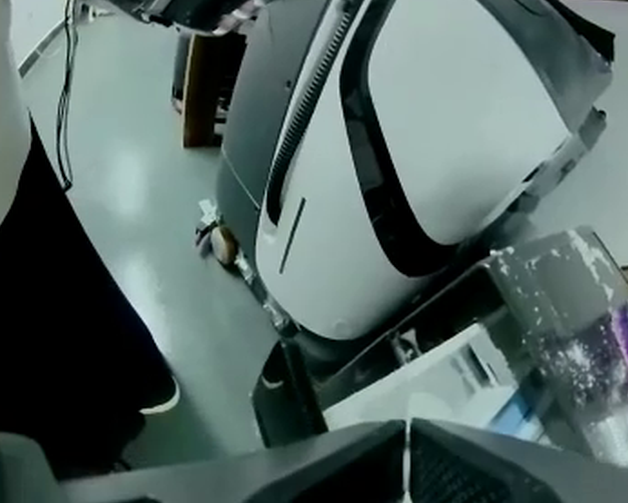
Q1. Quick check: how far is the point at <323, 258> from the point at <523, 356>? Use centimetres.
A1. 45.3 centimetres.

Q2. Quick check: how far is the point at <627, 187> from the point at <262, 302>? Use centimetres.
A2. 161.9 centimetres.

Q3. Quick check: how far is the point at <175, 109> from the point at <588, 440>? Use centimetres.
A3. 199.7 centimetres.

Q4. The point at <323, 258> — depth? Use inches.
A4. 22.5 inches.

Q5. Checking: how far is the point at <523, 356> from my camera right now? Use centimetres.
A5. 14.0 centimetres.

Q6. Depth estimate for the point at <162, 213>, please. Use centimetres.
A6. 112.0 centimetres.

